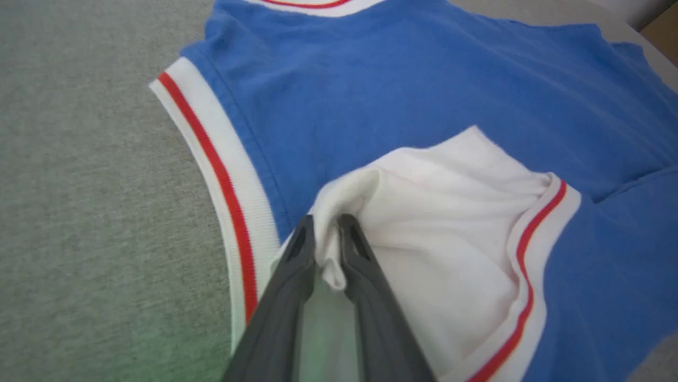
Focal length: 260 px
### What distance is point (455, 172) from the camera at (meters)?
0.122 meters.

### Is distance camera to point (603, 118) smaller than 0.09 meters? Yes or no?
No.

